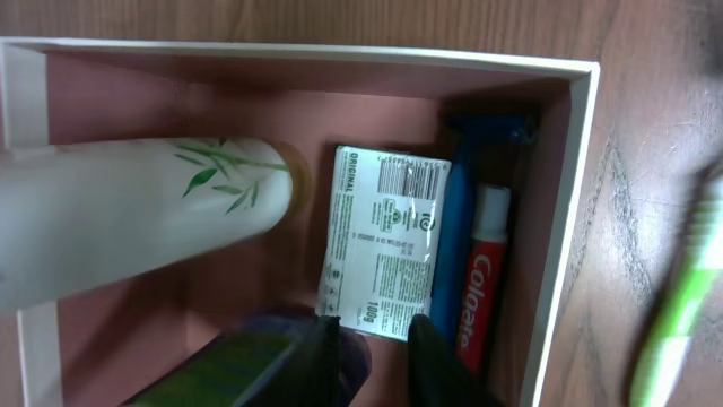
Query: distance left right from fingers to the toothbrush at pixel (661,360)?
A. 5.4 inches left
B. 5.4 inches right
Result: B
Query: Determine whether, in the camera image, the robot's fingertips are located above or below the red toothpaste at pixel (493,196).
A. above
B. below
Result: B
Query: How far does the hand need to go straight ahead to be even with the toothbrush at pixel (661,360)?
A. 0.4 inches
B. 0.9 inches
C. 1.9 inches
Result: C
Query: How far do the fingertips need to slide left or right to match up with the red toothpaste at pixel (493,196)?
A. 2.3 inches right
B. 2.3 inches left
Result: A
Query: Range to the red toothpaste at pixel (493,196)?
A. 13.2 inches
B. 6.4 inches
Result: B
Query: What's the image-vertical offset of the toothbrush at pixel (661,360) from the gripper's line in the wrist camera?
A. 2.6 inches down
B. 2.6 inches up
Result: A
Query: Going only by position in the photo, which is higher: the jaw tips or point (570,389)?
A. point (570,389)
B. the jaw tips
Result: B
